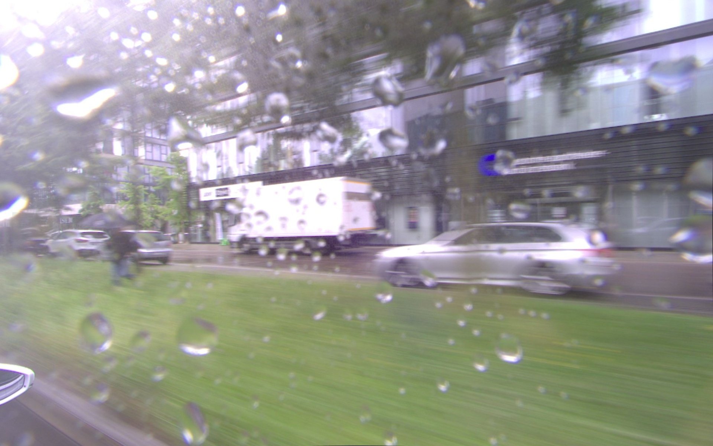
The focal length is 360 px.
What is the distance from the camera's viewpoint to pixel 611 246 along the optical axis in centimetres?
1499

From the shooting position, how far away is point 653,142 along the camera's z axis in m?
14.9

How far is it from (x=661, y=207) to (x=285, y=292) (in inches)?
624

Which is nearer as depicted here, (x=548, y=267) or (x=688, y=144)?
(x=548, y=267)

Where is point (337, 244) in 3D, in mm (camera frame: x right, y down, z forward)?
(-894, 646, 16511)

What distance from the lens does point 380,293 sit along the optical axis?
21.9ft

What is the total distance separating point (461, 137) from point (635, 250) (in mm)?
13873

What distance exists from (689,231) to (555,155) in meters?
5.78

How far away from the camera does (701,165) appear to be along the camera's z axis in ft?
46.1

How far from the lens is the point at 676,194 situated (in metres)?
14.6

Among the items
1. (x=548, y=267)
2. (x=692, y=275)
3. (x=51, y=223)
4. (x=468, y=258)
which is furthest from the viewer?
(x=51, y=223)

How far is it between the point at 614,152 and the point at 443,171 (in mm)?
7434

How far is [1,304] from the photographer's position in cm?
607

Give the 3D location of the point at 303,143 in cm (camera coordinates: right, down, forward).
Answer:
(-98, -152, 668)

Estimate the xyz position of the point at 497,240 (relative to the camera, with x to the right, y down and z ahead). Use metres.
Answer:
(2.88, 0.21, 7.50)

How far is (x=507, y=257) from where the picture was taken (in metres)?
7.32

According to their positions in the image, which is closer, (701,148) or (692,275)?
(692,275)

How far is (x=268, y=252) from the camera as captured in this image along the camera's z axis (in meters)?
20.5

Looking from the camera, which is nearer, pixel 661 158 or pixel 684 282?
pixel 684 282

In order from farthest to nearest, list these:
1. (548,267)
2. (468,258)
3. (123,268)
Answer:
1. (123,268)
2. (548,267)
3. (468,258)

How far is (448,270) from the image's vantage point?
25.9 ft

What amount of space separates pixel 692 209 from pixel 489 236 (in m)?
12.5

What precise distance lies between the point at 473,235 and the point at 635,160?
13.9 m
